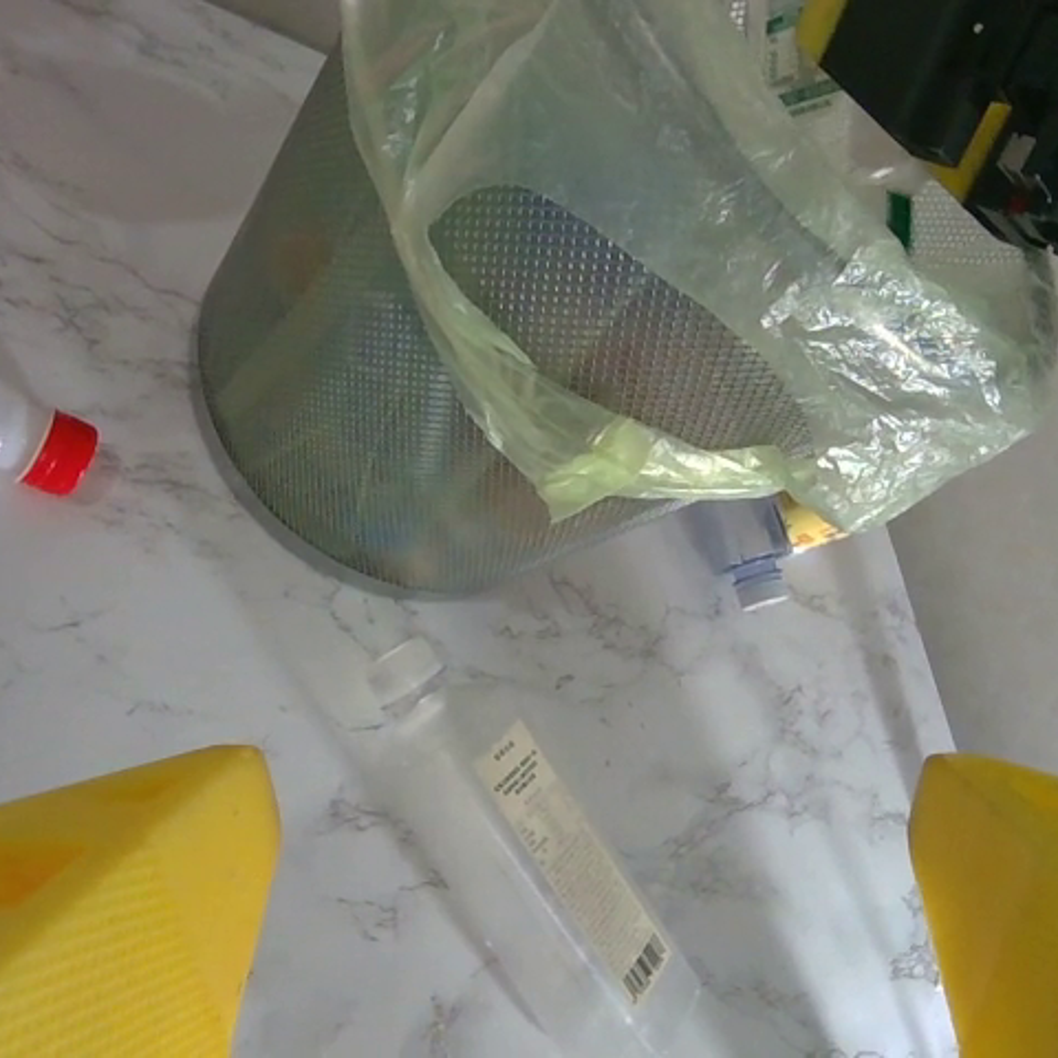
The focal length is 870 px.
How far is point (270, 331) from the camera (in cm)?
32.8
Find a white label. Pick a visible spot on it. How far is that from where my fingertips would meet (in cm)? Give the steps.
Where the fingertips would meet: at (594, 794), depth: about 9.5 cm
White label: at (532, 799), depth: about 35.9 cm
Ahead = object depth - fingertip depth = 35.9 - 9.5 = 26.4 cm
Right of the fingertips: about -2.3 cm
Down from the fingertips: about 8.4 cm
Distance = sqrt(ahead^2 + right^2 + down^2) = sqrt(26.4^2 + (-2.3)^2 + 8.4^2) = 27.8 cm
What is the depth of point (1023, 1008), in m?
0.072
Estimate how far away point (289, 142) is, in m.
0.309
